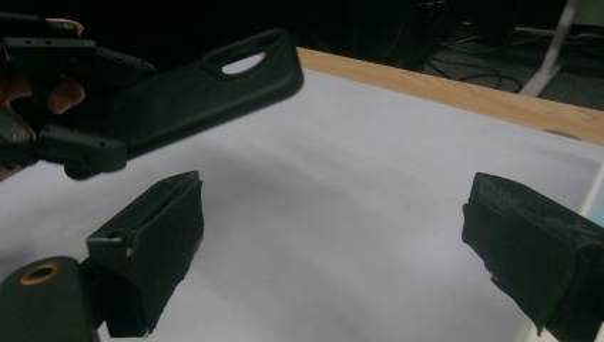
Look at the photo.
(1) Tell me by how much pixel [39, 175] is farther from the camera than pixel [312, 298].
A) 32.2 cm
B) 18.9 cm
Solution: B
(2) Tell me by how much pixel [352, 70] is farther from the camera than the raised case at [193, 91].
A) 19.2 cm
B) 61.9 cm
C) 111.2 cm
D) 34.5 cm
Solution: D
(3) Tell me by how much pixel [60, 250] is farther from the camera than pixel [277, 251].
A) 26.0 cm
B) 14.4 cm
C) 8.0 cm
D) 4.4 cm
Solution: D
